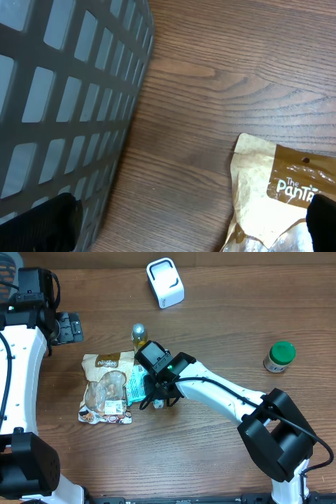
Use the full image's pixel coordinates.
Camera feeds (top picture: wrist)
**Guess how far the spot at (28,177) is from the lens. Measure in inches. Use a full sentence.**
From the lens, the spot at (28,177) is about 5.0 in away.

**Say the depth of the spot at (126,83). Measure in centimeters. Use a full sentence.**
The camera sees the spot at (126,83) at a depth of 23.0 cm.

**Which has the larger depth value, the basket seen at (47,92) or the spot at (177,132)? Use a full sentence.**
Comparing the spot at (177,132) and the basket seen at (47,92), the more distant object is the spot at (177,132).

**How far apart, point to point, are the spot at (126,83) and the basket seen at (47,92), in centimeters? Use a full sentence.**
Taking depth into account, the spot at (126,83) and the basket seen at (47,92) are 11.5 cm apart.

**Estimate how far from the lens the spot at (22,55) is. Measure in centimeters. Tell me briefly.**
The depth of the spot at (22,55) is 9.8 cm.

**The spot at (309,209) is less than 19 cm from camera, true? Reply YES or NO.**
YES.

